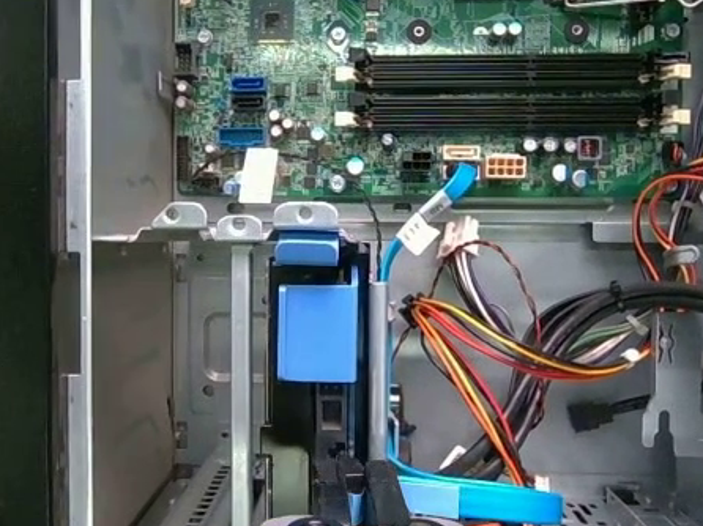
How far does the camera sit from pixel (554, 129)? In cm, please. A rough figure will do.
30cm
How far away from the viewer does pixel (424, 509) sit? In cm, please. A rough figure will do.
21cm
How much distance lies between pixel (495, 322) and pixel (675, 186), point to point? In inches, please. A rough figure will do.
4in
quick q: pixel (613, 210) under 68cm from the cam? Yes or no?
yes
